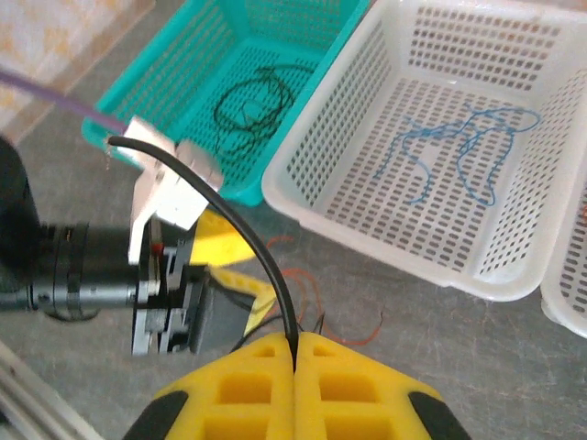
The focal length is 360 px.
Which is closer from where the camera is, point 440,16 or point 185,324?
point 185,324

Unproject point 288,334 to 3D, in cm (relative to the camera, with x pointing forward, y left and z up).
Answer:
(8.6, 0.2, -2.8)

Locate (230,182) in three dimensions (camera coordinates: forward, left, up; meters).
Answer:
(0.496, 0.092, 0.047)

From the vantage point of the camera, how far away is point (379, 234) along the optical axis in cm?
42.3

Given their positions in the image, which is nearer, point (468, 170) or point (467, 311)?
point (467, 311)

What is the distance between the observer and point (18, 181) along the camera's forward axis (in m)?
0.163

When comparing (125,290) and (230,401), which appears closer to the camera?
(230,401)

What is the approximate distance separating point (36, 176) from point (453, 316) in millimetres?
641

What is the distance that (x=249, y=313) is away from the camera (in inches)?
9.32

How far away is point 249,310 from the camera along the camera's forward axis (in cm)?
23.5

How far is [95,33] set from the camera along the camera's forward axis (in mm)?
727

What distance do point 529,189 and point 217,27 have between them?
1.652 ft

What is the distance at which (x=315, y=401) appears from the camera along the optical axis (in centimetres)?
6.1

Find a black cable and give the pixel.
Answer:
(240, 218)

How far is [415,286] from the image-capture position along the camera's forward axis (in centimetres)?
39.8

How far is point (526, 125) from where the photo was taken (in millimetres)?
449

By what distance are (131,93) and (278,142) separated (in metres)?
0.245

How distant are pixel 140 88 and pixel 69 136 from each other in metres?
0.203
